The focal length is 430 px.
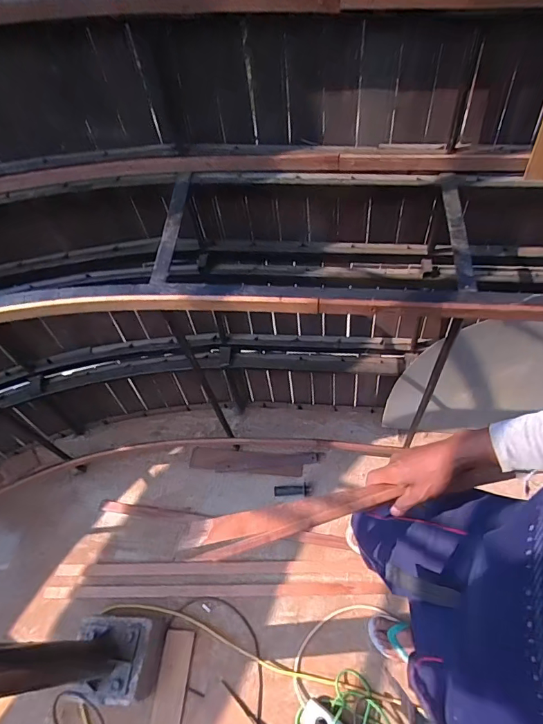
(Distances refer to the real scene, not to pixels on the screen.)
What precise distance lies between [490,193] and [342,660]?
127.3 centimetres

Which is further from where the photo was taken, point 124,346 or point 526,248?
point 124,346

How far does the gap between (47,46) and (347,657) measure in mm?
1628

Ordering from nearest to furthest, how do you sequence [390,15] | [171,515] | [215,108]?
[390,15], [215,108], [171,515]

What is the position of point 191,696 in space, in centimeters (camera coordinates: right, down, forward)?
(-21.2, 90.6, 114.9)

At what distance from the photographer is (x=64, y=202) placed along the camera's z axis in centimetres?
112.4

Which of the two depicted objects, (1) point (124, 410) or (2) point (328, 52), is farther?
(1) point (124, 410)

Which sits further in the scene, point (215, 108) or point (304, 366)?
point (304, 366)

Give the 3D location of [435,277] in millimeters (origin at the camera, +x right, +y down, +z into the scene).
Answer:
(445, -226, 1137)

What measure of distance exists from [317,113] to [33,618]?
159.4cm

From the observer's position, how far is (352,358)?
137.1cm

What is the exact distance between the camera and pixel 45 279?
124.8cm

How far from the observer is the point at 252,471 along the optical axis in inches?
57.84

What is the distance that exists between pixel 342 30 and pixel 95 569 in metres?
1.575

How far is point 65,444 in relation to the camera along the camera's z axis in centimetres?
159.2

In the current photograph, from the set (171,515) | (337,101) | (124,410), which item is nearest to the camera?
(337,101)

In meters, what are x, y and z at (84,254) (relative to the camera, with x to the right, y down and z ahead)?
(-0.511, -0.295, 1.230)

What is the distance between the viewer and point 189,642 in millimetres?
1208

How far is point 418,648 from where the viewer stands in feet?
2.078

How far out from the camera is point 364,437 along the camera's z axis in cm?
149.1

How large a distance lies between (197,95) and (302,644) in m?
1.446

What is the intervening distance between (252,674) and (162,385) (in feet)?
3.090

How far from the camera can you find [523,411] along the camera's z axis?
4.404 feet
